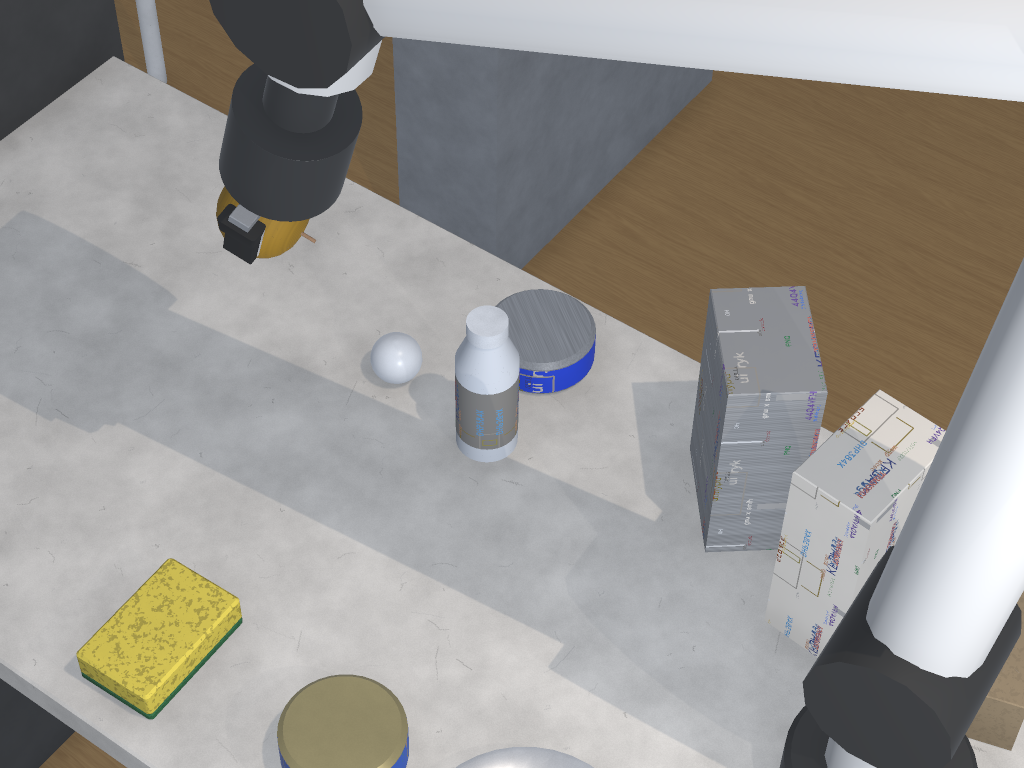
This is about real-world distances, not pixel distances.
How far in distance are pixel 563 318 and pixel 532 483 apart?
0.461 feet

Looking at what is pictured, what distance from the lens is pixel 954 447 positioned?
0.999 metres

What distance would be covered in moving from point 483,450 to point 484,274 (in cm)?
19.5

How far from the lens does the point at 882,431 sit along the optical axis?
127.4cm

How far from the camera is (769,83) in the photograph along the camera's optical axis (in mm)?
3046

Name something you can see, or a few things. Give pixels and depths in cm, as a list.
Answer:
- bottle [487, 387]: 140.4 cm
- sponge [160, 638]: 132.9 cm

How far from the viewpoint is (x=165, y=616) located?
134.0cm

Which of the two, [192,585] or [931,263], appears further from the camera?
[931,263]

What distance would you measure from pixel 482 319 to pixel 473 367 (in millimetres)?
36

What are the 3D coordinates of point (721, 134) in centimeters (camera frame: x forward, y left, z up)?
(296.8, -31.5, 37.6)

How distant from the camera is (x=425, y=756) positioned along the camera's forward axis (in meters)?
1.304

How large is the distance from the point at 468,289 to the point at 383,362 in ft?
0.417

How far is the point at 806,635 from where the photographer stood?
1.351 meters

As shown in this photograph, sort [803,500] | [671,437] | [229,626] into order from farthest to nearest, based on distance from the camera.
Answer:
[671,437] > [229,626] > [803,500]

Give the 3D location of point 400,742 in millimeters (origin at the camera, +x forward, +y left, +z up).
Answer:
(1272, 72, -231)

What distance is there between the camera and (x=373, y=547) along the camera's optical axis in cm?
141.6

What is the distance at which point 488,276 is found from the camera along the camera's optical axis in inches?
62.76

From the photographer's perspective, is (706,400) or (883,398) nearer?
(883,398)
